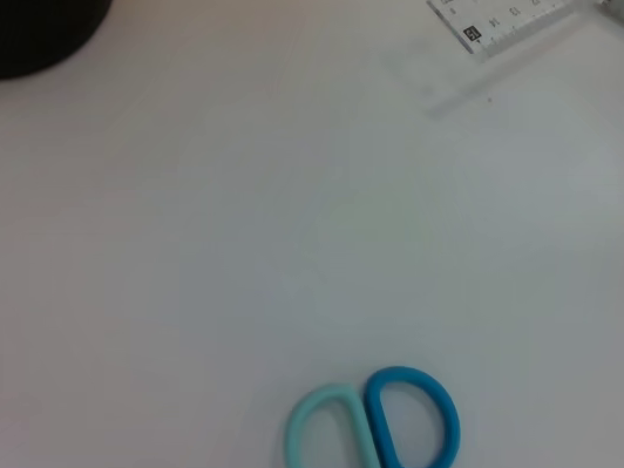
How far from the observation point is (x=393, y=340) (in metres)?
0.224

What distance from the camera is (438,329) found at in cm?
22.7

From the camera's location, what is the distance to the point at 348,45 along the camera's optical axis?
25.6 centimetres

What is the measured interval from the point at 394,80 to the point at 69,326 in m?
0.136

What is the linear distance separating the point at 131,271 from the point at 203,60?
0.078m

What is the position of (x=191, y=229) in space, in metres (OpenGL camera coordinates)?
(-0.039, 0.002, -0.230)

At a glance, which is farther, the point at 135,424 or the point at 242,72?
the point at 242,72

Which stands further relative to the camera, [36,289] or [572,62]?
[572,62]

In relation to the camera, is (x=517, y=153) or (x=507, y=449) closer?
(x=507, y=449)

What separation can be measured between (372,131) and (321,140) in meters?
0.018

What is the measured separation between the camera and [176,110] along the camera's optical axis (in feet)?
0.793

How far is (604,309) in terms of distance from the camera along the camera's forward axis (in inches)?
9.20

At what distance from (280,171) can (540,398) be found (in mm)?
110

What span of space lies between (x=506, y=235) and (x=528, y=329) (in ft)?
0.104

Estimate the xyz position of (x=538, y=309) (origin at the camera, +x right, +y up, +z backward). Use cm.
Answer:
(7.3, -2.4, -23.2)

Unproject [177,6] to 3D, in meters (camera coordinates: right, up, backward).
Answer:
(-0.047, 0.081, -0.254)

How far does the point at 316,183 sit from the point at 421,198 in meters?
0.036

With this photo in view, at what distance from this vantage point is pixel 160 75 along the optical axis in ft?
0.805

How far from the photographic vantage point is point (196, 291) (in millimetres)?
224

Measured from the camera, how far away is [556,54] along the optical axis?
10.32 inches

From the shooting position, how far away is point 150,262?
0.225 m
